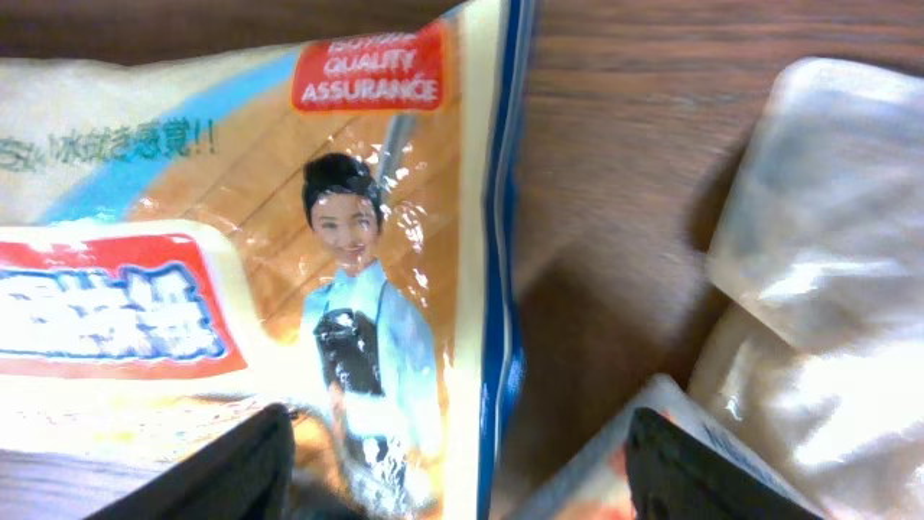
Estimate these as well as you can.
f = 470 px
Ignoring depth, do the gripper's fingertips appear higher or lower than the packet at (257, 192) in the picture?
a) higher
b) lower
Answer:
b)
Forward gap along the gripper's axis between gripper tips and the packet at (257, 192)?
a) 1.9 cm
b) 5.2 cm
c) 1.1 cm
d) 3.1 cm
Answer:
d)
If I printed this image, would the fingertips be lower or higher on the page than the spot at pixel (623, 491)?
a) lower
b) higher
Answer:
b)
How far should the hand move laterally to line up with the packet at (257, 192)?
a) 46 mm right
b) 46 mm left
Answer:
b)
